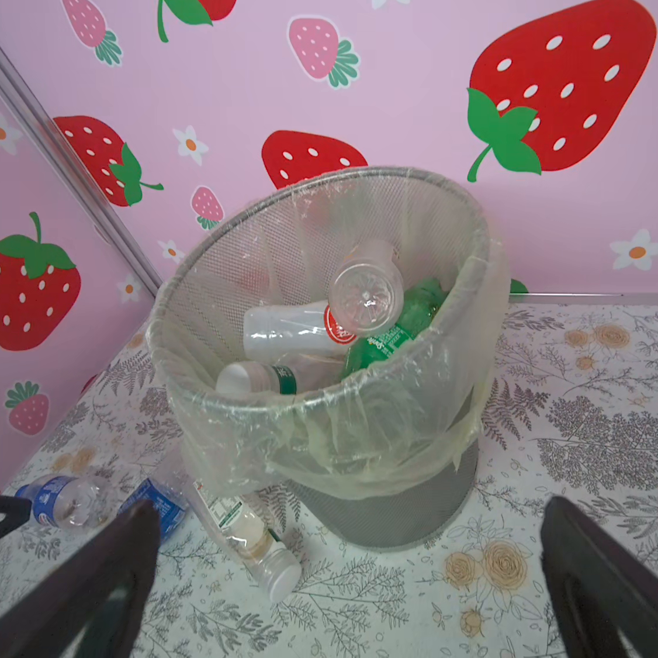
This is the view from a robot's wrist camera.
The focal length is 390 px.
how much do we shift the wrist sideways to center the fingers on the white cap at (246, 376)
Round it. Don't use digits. Left three inches
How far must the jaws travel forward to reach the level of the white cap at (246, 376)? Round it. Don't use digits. Six inches
